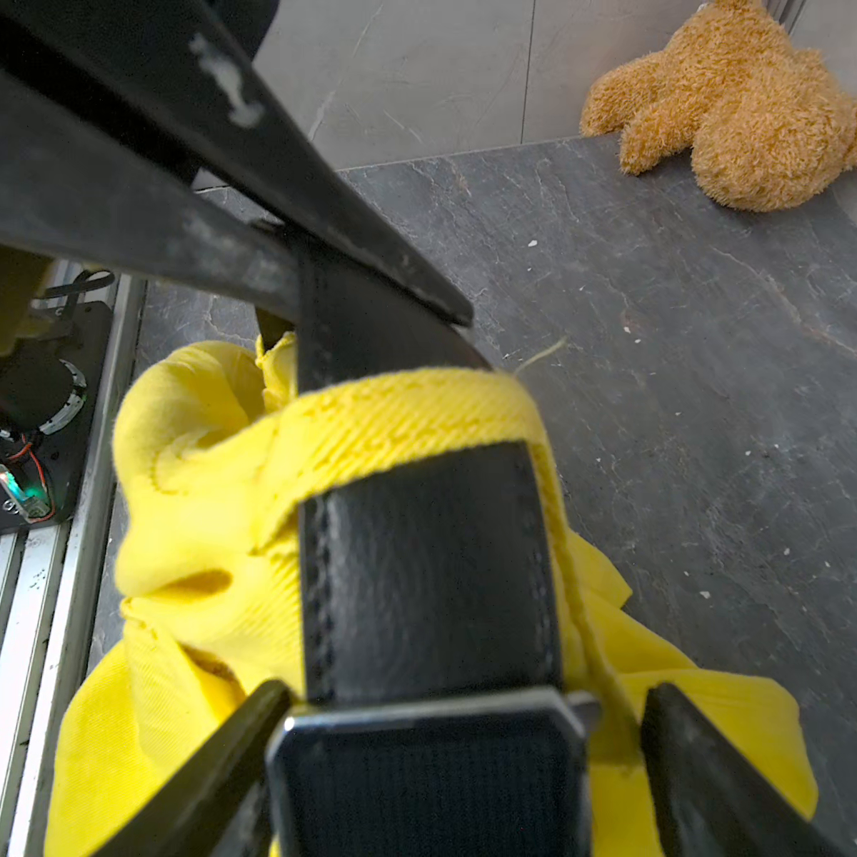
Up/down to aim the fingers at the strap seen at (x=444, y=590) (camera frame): up
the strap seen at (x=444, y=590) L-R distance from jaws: 0.4 centimetres left
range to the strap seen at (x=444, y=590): 6.3 centimetres
